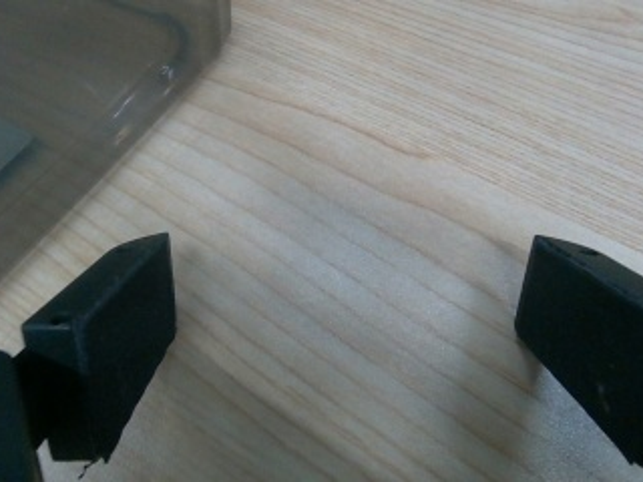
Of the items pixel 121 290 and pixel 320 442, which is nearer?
pixel 121 290

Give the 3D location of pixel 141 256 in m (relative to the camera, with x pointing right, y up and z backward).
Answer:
(-0.032, -0.003, -0.076)

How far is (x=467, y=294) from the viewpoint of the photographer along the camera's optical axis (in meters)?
0.106

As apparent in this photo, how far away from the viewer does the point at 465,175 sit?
0.402 ft

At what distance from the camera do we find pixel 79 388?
59 millimetres

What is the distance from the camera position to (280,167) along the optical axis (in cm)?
12.2

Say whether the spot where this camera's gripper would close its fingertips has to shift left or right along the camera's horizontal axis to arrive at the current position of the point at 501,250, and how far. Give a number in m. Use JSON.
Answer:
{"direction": "right", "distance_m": 0.041}

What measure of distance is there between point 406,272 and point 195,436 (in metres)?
0.060

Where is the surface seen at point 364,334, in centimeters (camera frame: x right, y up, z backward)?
(1.0, -2.1, -10.1)

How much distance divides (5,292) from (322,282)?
0.077 meters

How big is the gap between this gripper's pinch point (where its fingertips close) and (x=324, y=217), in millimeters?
13

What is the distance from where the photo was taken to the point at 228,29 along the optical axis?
14.8 cm

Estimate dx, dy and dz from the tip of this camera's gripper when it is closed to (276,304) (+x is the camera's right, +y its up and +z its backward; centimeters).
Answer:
(-1.5, -0.9, 0.9)

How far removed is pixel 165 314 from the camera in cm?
8.7

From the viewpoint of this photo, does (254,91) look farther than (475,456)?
Yes

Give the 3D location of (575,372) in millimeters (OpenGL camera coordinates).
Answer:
(43, -23, -76)

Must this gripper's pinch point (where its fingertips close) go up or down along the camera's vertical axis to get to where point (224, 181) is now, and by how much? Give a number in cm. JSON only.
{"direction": "up", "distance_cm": 2.3}

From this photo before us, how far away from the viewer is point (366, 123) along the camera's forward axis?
130 mm

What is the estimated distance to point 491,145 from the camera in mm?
128

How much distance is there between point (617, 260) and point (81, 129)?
151 mm

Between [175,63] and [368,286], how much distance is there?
0.096m

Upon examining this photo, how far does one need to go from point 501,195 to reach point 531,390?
0.051 metres

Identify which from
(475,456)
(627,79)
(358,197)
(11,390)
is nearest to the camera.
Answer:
(11,390)

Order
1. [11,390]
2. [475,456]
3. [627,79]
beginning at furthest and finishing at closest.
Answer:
[627,79], [475,456], [11,390]

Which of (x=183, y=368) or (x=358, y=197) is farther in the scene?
(x=358, y=197)

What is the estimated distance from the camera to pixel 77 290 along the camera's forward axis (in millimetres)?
65

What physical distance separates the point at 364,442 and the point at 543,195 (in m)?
0.080
